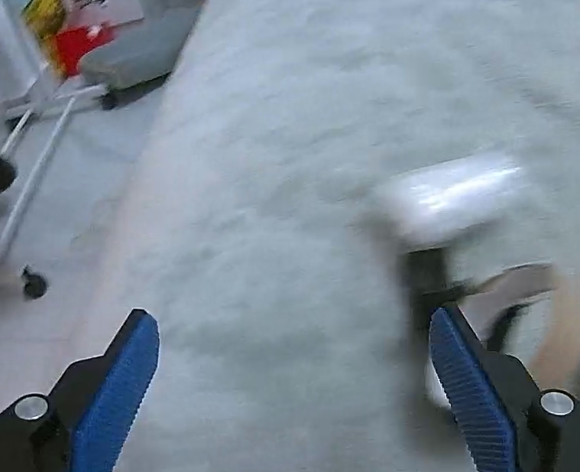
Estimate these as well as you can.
The distance from the camera to the spot at pixel x=235, y=101 is 344 millimeters.
In camera coordinates, the spot at pixel x=194, y=433 has a depth of 175 millimeters.
The Euclidean distance from the spot at pixel x=400, y=318 to the spot at pixel x=194, y=433 measures 98 millimeters.
The z-distance from the camera to the spot at pixel x=327, y=324 is 201 millimeters.
Along the camera's viewing axis, the spot at pixel x=400, y=318 is 196 millimeters out.
